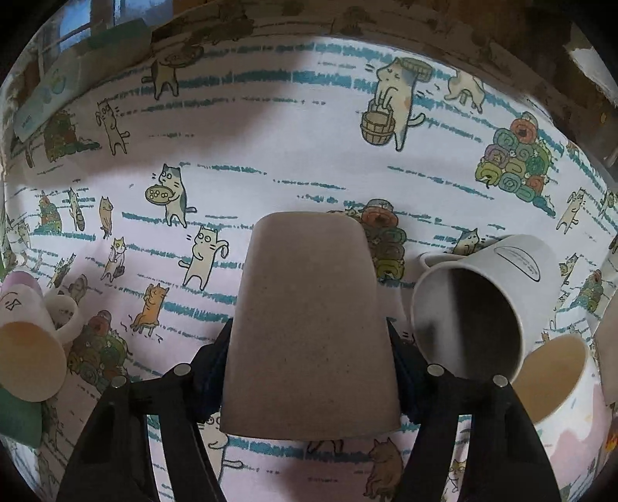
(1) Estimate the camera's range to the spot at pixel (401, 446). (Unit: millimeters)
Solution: About 100 millimeters.
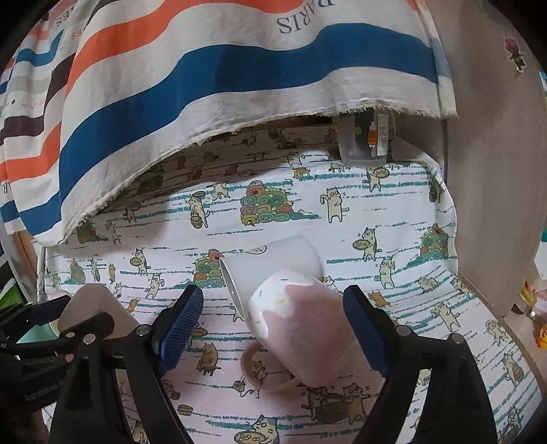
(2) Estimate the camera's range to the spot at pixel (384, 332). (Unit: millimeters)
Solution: About 70 millimeters.
